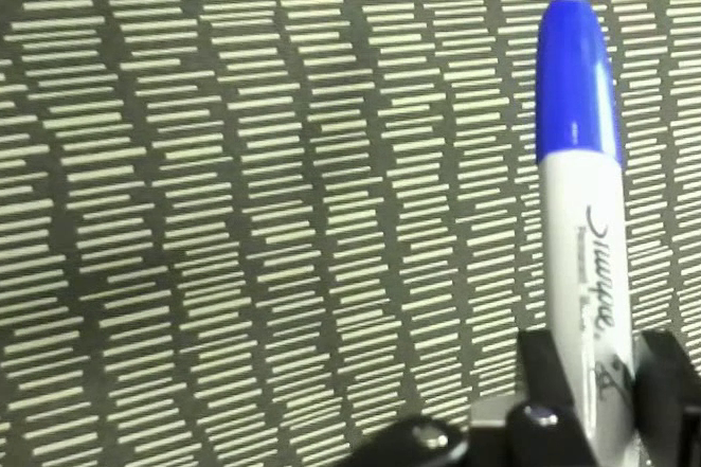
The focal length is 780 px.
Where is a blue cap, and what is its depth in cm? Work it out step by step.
Position in the image: (579, 82)
Opposite edges: (536, 81), (612, 81)
Apparent size = 612 - 536 = 76 px
Actual size ≈ 1.9 cm
Depth = focal length × actual size / apparent size = 780 × 1.9 / 76 = 19.5 cm
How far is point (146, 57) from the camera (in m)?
0.31
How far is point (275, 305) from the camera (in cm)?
34.9
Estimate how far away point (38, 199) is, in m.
0.30
